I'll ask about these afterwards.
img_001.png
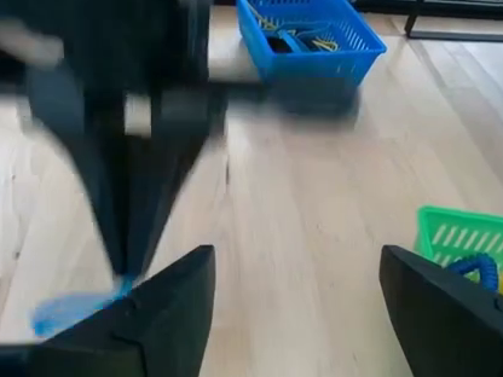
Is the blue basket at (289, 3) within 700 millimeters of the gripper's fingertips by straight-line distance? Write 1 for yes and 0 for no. 1
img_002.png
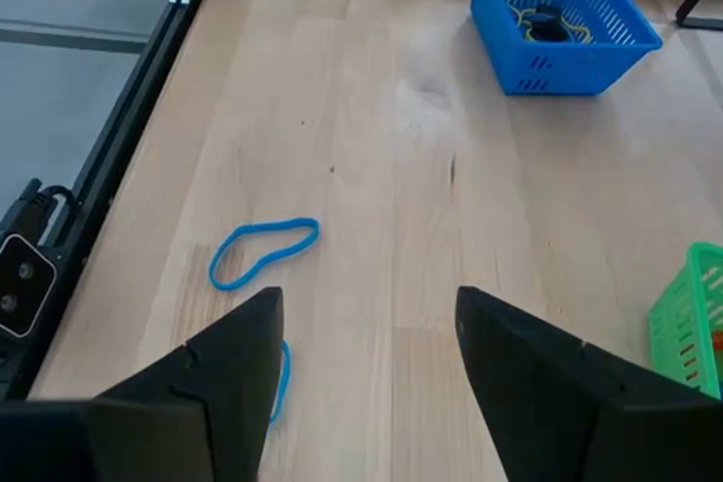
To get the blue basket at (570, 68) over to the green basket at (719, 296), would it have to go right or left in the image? right
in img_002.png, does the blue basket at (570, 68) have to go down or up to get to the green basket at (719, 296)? down
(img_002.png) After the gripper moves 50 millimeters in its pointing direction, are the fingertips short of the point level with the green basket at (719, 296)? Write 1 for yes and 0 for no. 1
